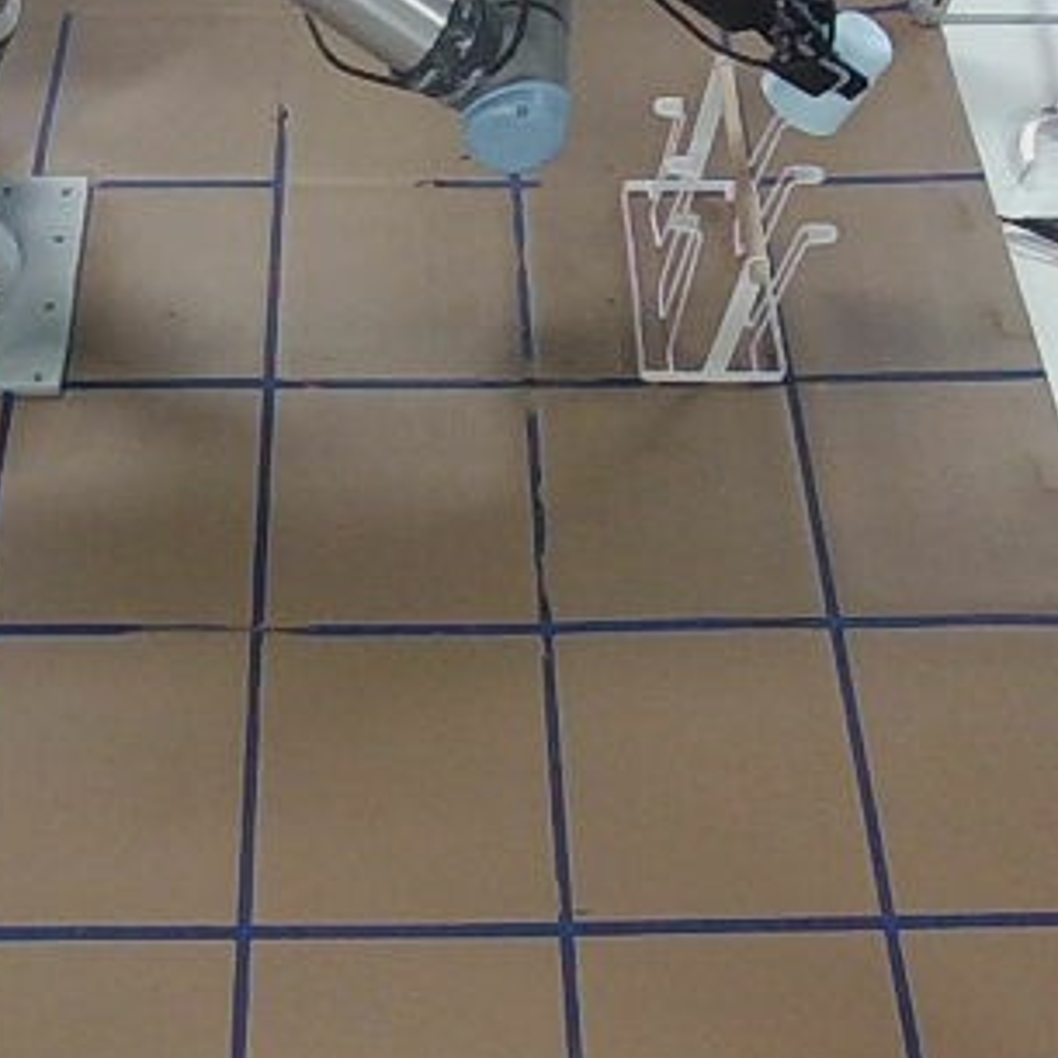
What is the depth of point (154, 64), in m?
1.379
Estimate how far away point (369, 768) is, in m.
1.006
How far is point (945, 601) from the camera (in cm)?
106.5
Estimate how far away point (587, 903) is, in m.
0.951
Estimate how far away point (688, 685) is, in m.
1.032
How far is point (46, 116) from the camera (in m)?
1.344
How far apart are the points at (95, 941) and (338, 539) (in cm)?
36.9
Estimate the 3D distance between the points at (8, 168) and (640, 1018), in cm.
97.4
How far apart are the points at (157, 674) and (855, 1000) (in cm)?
57.7
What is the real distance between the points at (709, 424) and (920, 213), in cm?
33.8
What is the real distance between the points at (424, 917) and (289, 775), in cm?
14.9
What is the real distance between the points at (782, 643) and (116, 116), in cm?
84.6
